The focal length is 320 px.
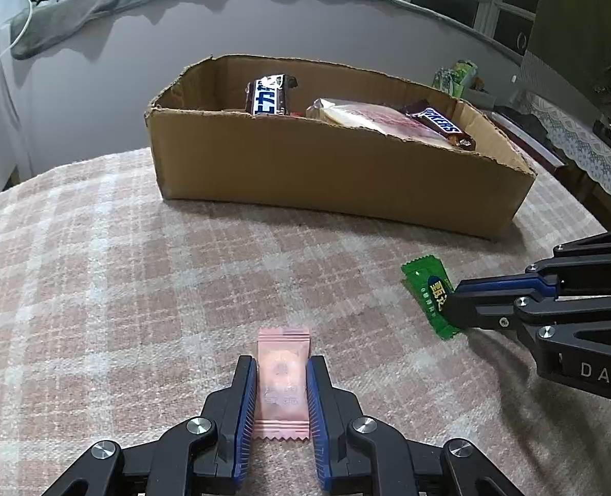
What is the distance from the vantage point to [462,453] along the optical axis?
6.0cm

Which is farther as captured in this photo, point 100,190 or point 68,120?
point 68,120

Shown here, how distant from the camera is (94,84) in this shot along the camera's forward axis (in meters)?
0.46

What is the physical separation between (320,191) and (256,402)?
125 mm

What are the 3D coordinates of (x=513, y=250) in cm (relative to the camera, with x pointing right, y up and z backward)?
(16.4, 0.3, -21.1)

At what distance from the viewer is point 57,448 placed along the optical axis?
7.7 centimetres

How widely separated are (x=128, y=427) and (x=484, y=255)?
0.23 meters

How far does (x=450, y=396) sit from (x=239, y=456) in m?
0.10

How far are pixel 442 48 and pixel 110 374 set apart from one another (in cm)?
102.4

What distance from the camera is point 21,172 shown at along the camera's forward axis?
473 mm

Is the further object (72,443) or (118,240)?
(118,240)

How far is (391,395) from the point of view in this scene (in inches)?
4.74

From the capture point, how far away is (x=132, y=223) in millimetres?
174

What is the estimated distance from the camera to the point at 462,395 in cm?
12.3

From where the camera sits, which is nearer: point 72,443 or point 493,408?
point 72,443

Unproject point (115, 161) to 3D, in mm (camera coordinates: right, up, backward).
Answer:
(-155, 76, -223)

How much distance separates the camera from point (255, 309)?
14.4 centimetres

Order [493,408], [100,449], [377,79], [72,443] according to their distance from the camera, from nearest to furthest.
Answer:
[100,449] → [72,443] → [493,408] → [377,79]

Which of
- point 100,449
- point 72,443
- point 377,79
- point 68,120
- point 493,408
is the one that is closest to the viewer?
point 100,449

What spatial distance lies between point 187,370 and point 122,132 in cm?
63.4

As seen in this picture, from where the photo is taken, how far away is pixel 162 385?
0.11 m

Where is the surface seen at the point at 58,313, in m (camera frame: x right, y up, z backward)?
(-0.125, -0.030, -0.122)

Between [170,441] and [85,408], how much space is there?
66 millimetres
